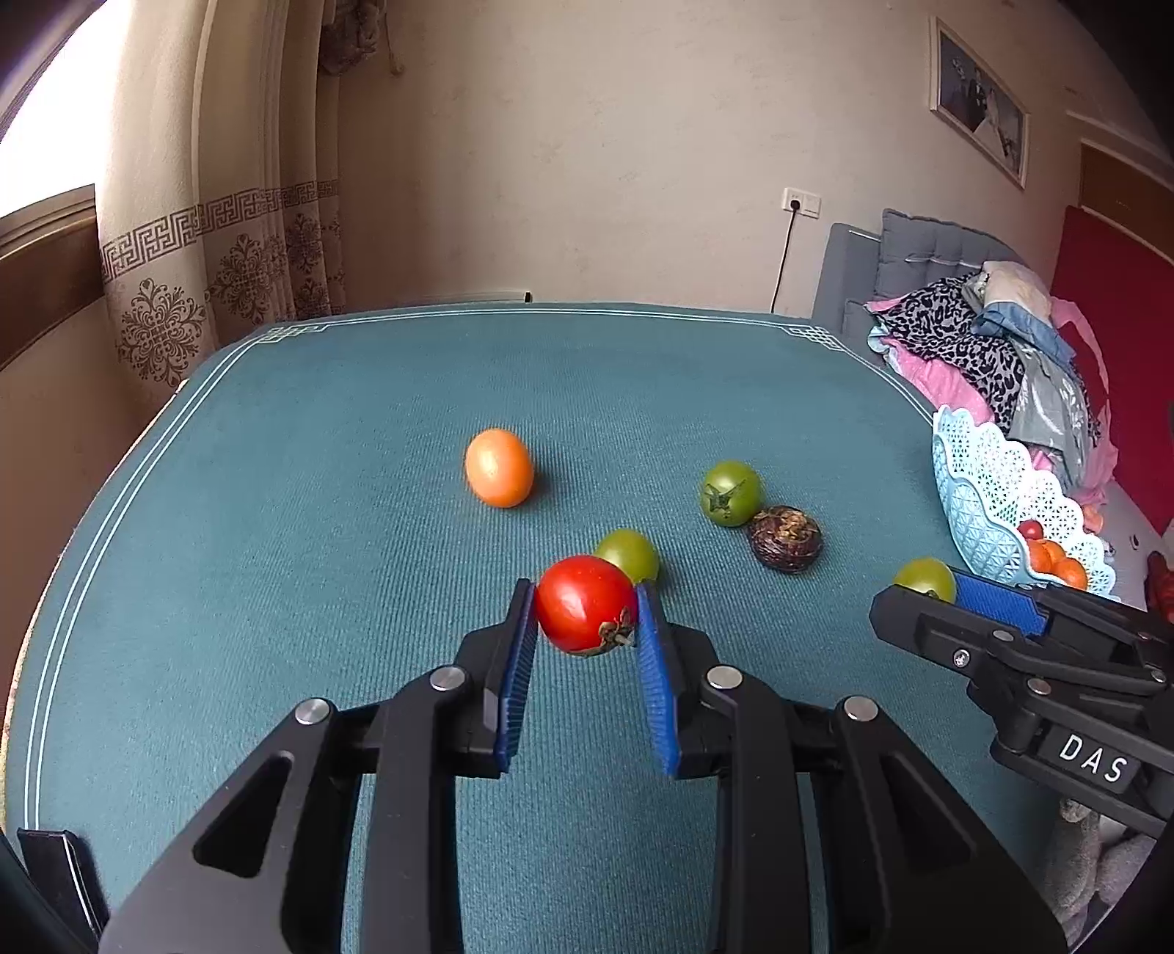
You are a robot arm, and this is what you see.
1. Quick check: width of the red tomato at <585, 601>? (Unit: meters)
0.026 meters
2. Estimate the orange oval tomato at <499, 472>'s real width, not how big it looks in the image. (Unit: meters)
0.034 meters
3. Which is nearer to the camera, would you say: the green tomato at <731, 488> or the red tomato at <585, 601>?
The red tomato
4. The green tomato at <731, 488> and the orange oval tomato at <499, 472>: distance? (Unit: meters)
0.118 meters
